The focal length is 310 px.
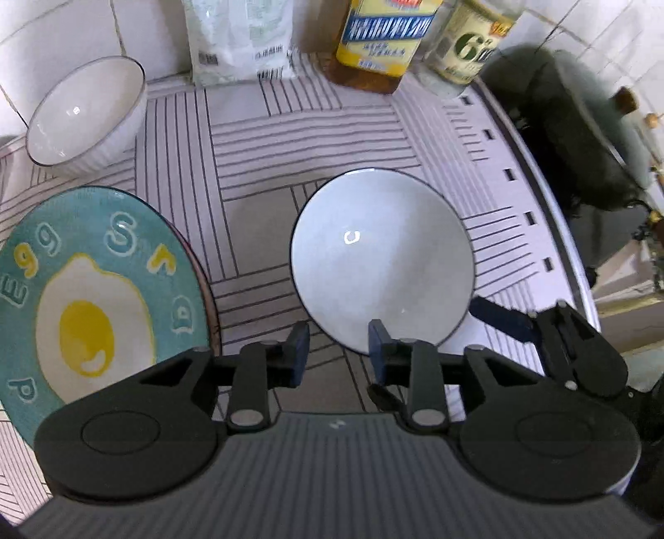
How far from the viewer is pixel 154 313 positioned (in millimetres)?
172

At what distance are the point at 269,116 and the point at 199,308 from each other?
18.3 centimetres

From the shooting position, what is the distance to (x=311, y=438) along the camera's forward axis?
0.179ft

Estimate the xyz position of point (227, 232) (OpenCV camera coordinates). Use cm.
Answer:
(-7.7, -1.8, 21.9)

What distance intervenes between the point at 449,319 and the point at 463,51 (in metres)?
0.273

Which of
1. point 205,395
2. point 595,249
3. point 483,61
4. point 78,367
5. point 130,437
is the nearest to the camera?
point 130,437

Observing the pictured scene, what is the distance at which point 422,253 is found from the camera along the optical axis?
0.632 feet

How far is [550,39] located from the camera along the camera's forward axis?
320mm

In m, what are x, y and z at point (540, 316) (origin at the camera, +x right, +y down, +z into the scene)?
(0.133, 0.037, 0.165)

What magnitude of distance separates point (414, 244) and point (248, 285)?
0.115 metres

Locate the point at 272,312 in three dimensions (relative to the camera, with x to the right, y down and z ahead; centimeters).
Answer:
(-4.2, 3.7, 20.9)

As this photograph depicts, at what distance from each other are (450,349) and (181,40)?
37.6cm

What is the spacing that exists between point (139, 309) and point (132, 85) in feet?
0.629

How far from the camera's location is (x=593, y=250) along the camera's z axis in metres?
0.422

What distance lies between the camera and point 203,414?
0.058 meters

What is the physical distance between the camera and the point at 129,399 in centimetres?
5.8

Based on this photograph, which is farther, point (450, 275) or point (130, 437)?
point (450, 275)

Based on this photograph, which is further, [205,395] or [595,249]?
[595,249]

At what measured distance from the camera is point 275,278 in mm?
217

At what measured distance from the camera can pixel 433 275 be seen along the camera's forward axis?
190 mm

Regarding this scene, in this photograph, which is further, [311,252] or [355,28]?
[355,28]

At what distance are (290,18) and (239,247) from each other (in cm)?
20.4

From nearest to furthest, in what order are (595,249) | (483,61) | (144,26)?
(144,26) < (483,61) < (595,249)
